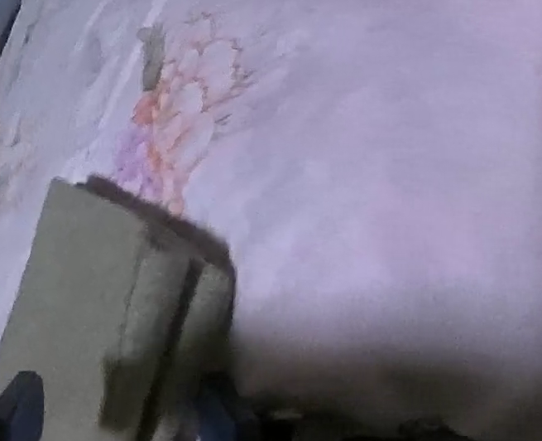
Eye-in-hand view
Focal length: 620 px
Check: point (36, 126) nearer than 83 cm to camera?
yes
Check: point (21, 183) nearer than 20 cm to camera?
no
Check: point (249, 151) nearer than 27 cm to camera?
yes
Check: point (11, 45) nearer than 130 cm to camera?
yes
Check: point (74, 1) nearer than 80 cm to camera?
yes
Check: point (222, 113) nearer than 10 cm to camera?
no
